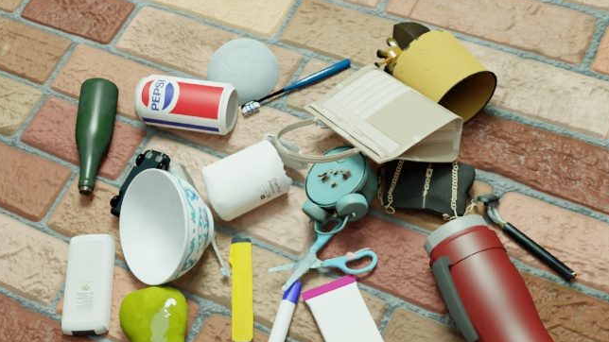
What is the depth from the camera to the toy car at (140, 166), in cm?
117.1
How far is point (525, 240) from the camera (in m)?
1.029
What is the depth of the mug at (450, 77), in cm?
112.7
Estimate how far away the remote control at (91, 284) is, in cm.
112.1
